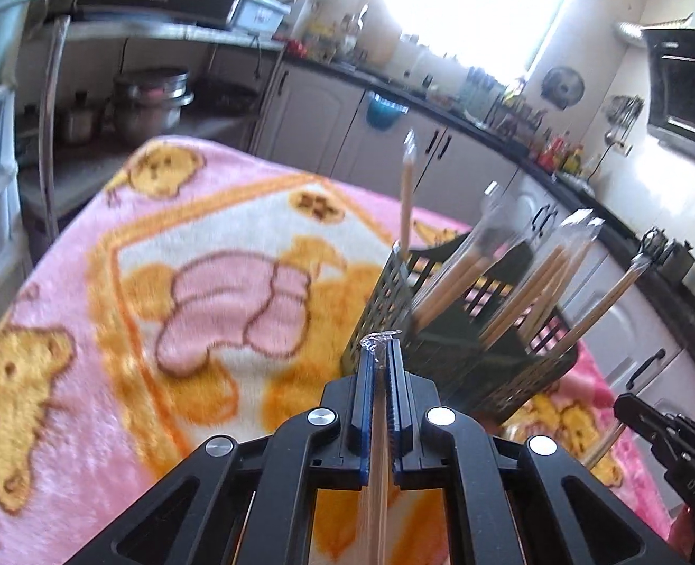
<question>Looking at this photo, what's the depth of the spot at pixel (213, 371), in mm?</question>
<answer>233 millimetres</answer>
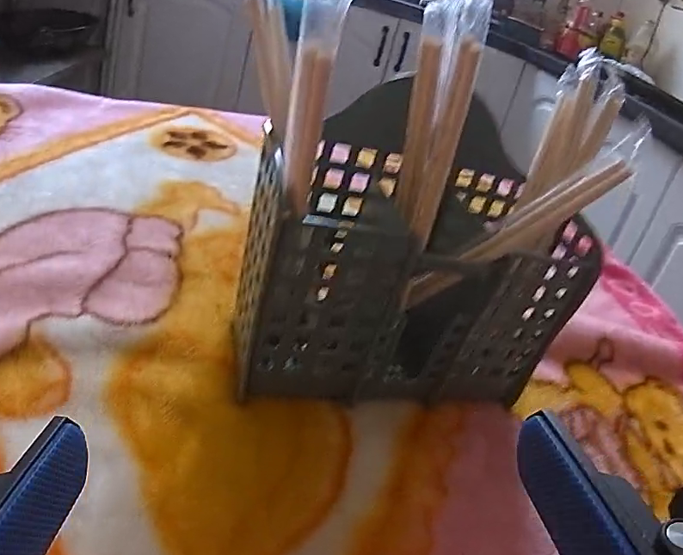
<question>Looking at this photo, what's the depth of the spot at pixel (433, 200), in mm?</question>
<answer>218 millimetres</answer>
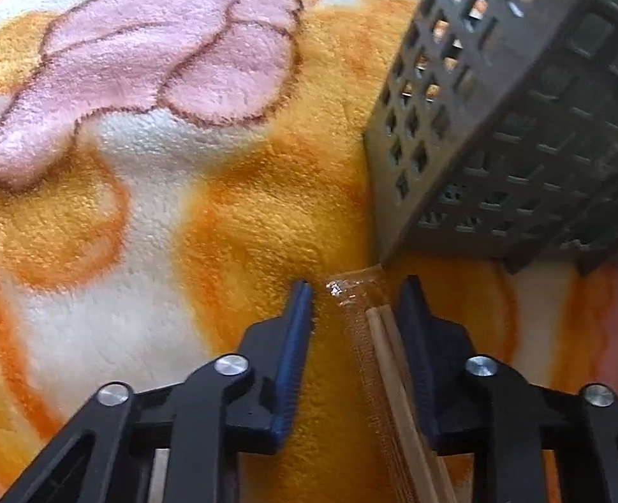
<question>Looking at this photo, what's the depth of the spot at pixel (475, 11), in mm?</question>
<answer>84 millimetres</answer>
